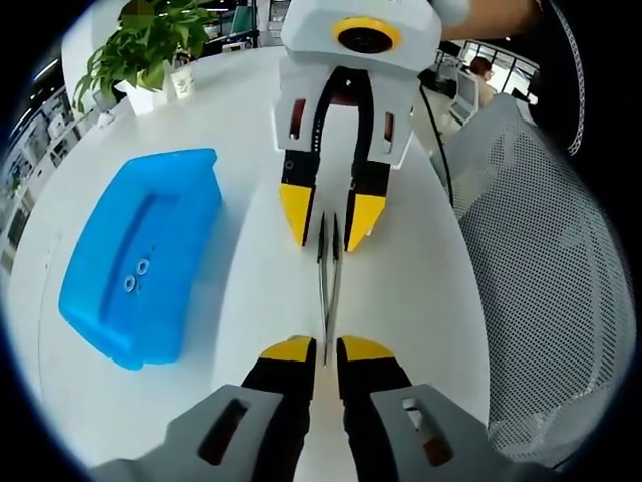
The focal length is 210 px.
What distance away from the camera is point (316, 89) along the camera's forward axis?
0.101 m

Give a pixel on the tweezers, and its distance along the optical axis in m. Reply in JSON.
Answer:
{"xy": [323, 285], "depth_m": 0.149}

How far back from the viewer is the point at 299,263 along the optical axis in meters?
0.157

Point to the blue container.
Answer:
[135,261]

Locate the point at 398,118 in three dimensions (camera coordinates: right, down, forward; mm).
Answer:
(46, -76, 109)

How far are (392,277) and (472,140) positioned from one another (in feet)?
0.726

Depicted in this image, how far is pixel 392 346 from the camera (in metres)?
0.128

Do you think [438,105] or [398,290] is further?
[438,105]

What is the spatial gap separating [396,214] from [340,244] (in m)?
0.067

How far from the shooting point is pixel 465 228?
0.221 metres

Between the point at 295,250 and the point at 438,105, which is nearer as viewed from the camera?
the point at 295,250

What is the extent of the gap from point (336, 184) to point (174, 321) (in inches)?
7.32

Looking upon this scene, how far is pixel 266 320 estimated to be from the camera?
0.131 meters

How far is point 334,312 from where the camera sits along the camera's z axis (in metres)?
0.139

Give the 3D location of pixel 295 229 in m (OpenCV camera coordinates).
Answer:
(-0.020, -0.009, 0.145)

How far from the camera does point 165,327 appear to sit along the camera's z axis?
95mm

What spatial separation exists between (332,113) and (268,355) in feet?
1.127

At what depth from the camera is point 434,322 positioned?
0.139m

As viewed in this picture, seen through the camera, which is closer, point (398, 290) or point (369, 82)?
point (369, 82)
